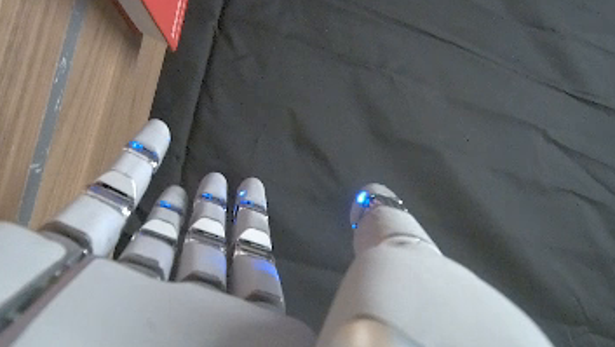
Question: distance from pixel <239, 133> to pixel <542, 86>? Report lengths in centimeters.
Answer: 53.3

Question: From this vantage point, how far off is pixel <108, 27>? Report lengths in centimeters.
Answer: 29.2

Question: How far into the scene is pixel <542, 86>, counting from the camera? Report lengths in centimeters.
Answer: 70.9

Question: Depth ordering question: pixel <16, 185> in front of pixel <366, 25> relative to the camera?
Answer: Yes.

